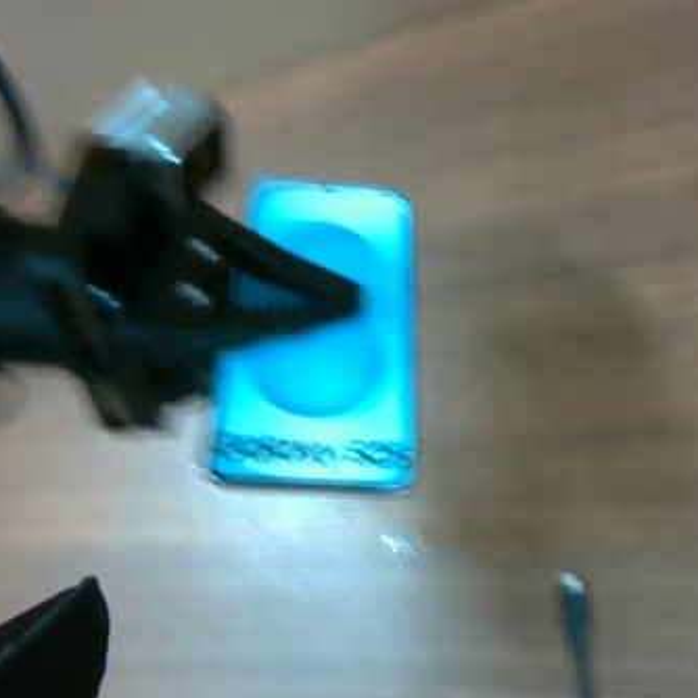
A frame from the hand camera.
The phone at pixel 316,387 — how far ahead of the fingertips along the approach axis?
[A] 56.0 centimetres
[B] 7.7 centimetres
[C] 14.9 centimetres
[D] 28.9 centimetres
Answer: C
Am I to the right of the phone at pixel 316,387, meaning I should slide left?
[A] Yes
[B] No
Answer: A
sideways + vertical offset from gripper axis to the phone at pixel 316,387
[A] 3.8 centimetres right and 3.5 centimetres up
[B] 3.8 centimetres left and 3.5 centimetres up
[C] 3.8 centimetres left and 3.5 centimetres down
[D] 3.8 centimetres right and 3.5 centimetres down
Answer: C
